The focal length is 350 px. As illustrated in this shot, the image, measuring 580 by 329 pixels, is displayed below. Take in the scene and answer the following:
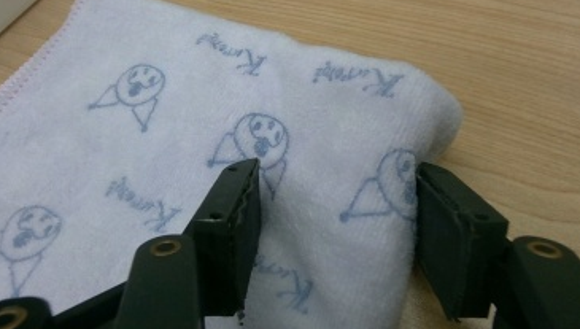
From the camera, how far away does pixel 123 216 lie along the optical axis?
0.102 metres

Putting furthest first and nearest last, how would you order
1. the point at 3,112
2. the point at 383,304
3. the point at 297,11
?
the point at 297,11
the point at 3,112
the point at 383,304

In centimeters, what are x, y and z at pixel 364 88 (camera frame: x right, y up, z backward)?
(2.1, 2.1, -9.6)

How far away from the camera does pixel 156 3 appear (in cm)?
14.1

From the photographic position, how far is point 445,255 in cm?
7.0

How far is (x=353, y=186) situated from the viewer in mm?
82

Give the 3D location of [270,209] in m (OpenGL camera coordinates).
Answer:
(-0.004, -0.011, -0.083)

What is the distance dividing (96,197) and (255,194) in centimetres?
5.8

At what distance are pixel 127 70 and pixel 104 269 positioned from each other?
2.82 inches

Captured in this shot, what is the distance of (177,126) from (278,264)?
58 millimetres

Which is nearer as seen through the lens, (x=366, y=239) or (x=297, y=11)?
(x=366, y=239)

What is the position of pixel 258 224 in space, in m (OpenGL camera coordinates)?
(-0.007, -0.014, -0.081)

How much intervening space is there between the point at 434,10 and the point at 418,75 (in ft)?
0.244

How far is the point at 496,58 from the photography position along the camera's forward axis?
129 mm

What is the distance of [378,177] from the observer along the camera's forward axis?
3.10 inches

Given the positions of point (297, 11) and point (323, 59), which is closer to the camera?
point (323, 59)

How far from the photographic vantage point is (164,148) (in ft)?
0.356

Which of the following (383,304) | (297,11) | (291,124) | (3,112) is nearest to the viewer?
(383,304)

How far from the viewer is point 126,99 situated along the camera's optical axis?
0.399 feet

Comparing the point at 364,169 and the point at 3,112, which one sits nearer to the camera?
the point at 364,169

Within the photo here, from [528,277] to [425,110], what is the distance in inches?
1.95

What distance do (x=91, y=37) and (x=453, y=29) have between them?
0.482 feet

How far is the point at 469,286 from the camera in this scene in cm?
6.5
